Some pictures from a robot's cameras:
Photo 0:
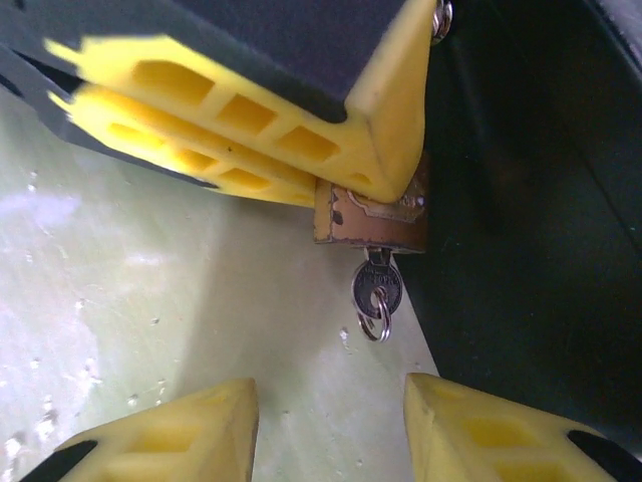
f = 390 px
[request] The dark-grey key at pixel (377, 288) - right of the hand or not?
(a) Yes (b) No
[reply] a
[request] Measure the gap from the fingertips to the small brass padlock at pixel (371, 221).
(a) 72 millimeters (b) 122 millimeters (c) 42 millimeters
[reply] c
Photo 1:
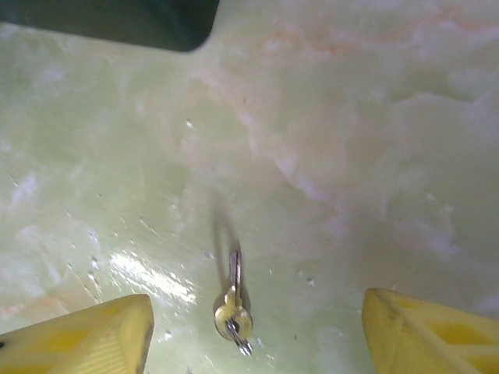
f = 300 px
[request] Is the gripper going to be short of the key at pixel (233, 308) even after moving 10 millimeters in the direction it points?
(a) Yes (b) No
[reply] a
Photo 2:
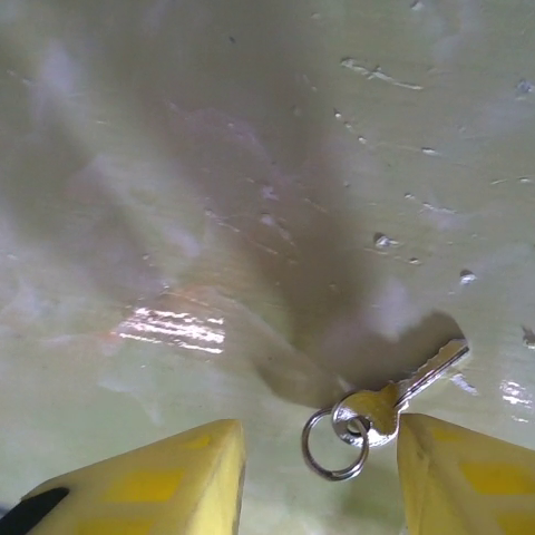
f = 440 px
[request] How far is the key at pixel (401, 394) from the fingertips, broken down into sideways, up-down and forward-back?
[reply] right by 18 millimeters / up by 7 millimeters / forward by 6 millimeters
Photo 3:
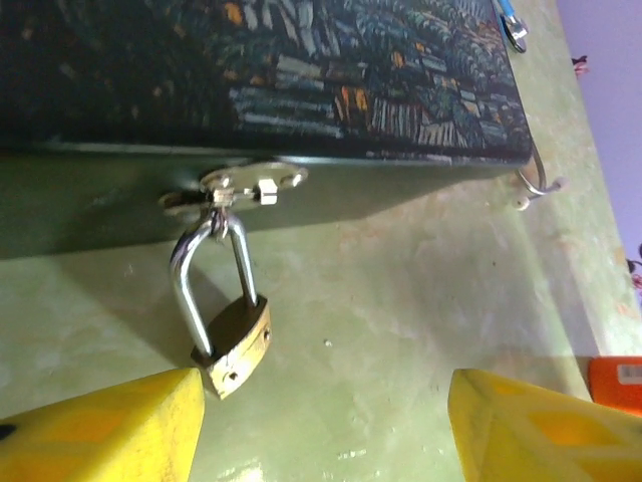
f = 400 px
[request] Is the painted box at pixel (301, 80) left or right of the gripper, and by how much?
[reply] left by 5 millimeters
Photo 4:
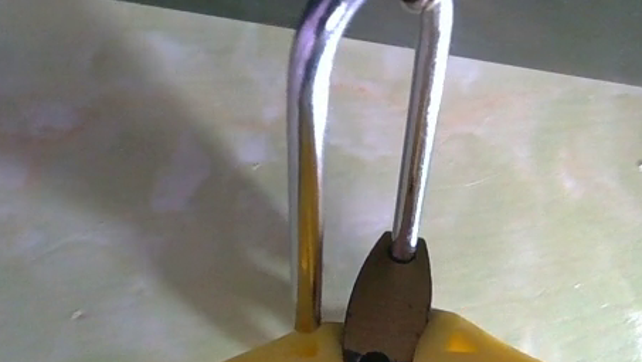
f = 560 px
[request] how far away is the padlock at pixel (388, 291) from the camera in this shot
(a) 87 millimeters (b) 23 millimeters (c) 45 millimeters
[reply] a
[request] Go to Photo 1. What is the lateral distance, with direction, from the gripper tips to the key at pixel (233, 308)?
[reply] left by 9 millimeters
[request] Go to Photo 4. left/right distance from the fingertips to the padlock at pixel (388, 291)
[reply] right by 2 millimeters
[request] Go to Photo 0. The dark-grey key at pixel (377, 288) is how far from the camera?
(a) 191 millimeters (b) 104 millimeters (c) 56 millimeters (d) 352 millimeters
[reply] b
